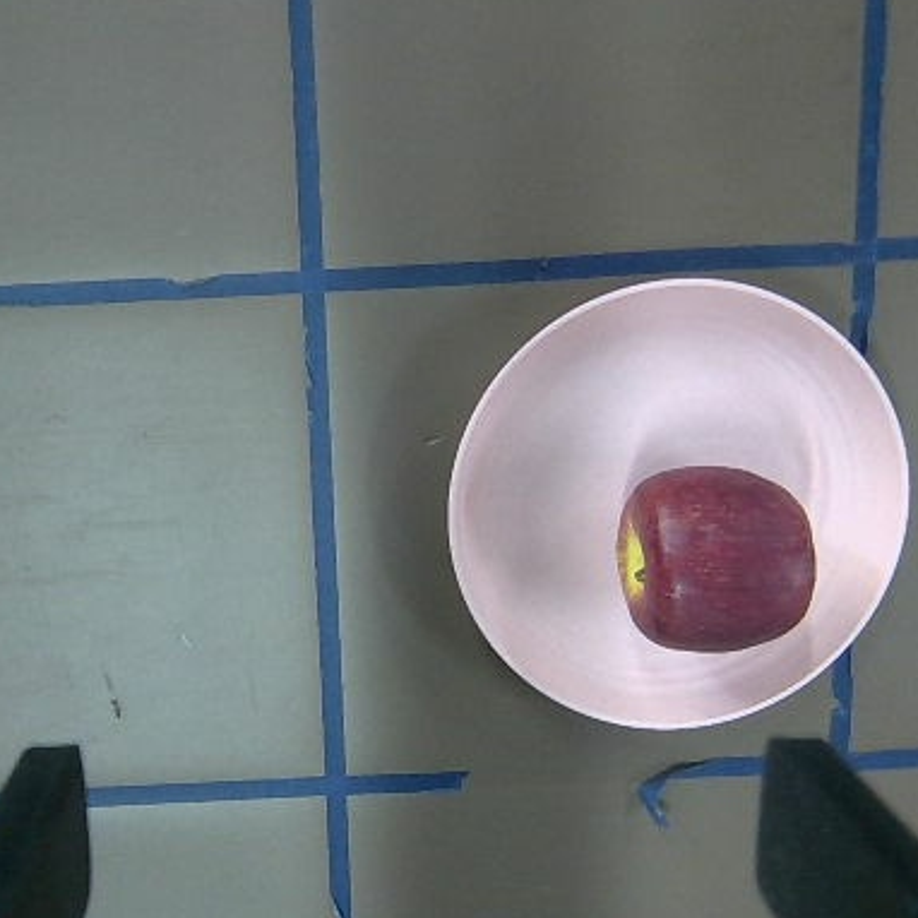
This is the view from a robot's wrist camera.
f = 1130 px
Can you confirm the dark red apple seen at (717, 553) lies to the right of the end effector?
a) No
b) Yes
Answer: b)
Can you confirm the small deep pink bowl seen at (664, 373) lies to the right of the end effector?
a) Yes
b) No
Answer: a)
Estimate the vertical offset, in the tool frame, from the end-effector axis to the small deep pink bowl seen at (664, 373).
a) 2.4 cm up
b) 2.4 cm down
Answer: a)
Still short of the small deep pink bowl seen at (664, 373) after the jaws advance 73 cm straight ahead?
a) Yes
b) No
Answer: b)
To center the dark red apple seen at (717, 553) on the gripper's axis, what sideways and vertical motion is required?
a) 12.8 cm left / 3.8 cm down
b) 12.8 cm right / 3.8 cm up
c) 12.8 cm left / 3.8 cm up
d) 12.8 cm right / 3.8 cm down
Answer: d)
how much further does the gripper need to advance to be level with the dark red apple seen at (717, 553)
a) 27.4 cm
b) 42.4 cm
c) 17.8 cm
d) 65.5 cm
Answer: a)
